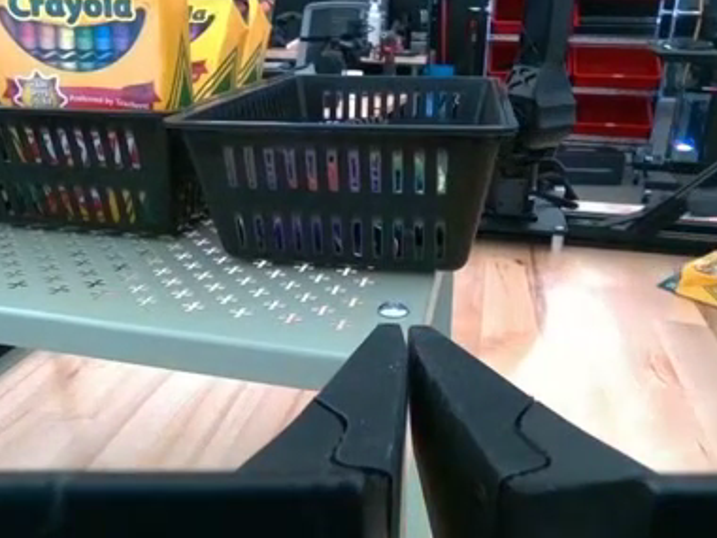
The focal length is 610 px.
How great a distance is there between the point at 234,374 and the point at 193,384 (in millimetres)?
261

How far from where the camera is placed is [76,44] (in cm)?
22.7

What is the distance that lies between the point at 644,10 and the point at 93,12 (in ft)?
13.390

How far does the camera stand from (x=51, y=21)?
8.86 inches

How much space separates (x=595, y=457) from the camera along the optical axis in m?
0.061

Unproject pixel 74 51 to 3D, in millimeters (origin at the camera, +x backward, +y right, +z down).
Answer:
(-229, -109, -83)

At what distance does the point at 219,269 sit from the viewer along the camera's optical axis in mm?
220

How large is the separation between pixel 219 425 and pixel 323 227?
0.215m

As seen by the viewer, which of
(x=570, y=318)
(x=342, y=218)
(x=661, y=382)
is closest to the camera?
(x=342, y=218)

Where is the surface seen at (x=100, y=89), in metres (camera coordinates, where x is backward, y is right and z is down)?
(-0.233, -0.100, -0.070)

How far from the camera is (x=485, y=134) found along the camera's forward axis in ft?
0.587

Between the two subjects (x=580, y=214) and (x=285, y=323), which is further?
(x=580, y=214)

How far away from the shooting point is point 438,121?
0.325m

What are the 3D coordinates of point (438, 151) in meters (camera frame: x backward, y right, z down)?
(-0.186, 0.024, -0.036)

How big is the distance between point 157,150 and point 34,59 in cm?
6.5

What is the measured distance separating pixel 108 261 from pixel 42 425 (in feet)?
0.691

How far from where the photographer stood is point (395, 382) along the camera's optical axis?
0.265 ft

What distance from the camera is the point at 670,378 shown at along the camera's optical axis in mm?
431

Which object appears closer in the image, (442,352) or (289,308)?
(442,352)

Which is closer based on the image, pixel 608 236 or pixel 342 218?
pixel 342 218

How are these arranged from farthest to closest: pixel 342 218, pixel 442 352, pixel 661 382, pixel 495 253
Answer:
pixel 495 253
pixel 661 382
pixel 342 218
pixel 442 352

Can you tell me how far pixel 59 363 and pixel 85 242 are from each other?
242mm

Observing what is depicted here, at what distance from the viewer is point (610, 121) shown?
12.319 ft
